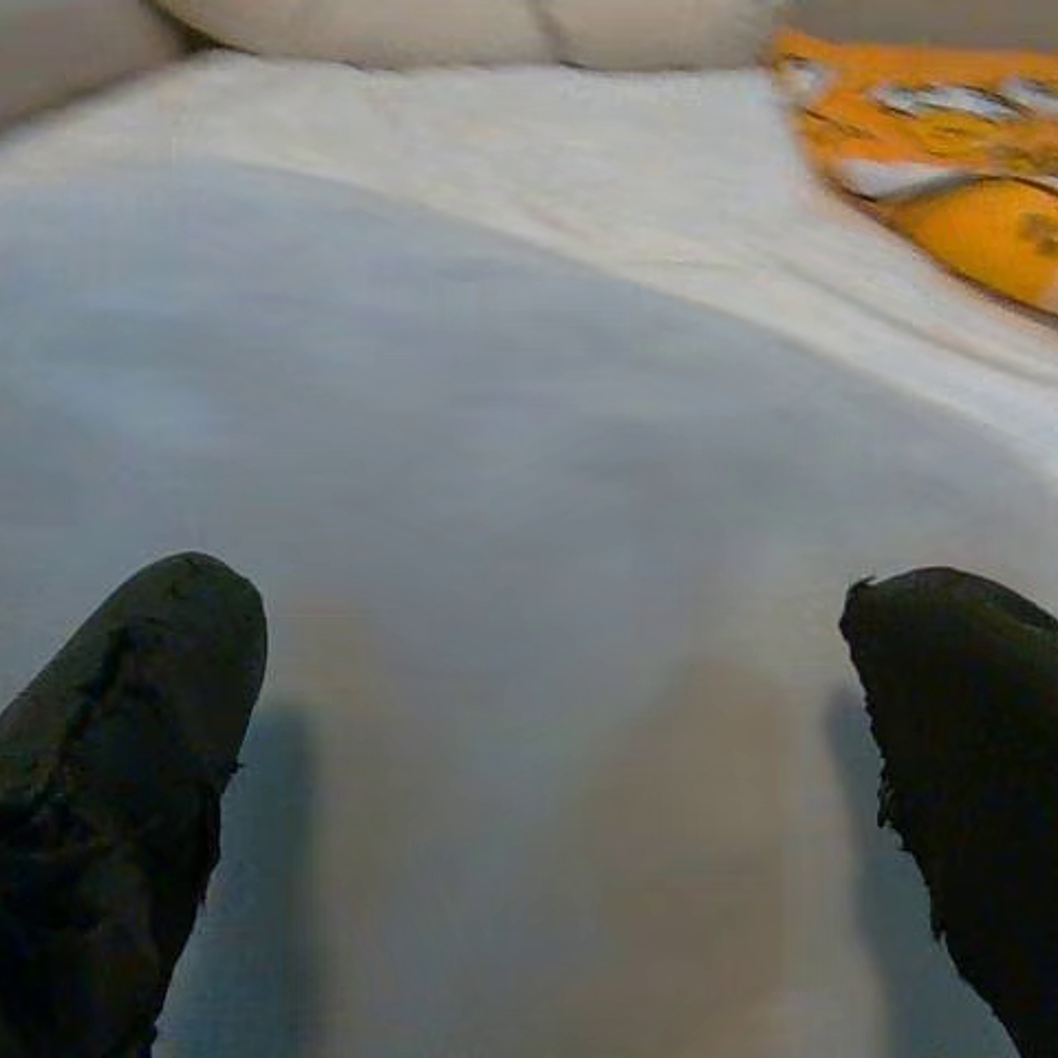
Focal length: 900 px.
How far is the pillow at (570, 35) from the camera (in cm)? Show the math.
Physical size ≈ 62.1 cm
Opposite edges: (212, 35), (768, 35)
Size in the image = 768 − 212 = 556 px
Depth = focal length × physical size ÷ size in the image = 900 × 62.1 ÷ 556 = 100.5 cm
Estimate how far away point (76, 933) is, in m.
0.060
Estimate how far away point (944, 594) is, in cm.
9.0
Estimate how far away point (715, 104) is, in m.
0.852
